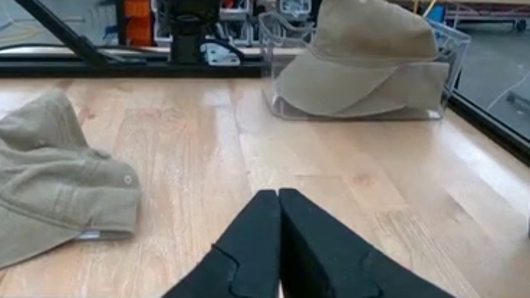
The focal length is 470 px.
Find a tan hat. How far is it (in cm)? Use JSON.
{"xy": [365, 74], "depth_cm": 56.4}
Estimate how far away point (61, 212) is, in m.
0.35
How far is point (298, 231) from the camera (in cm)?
8.2
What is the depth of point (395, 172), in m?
0.47
